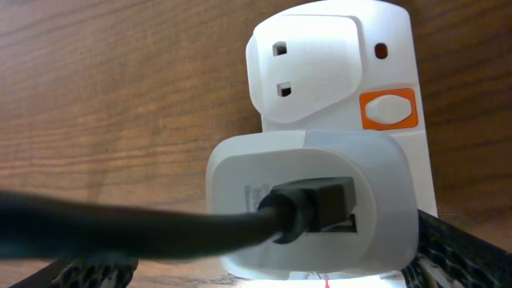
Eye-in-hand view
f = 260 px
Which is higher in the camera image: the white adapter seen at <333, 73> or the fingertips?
the white adapter seen at <333, 73>
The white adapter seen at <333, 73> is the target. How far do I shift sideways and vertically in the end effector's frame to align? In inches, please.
right by 1.3 in / up by 2.1 in
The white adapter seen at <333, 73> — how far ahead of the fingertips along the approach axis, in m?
~0.036 m
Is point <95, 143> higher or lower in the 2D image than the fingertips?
higher
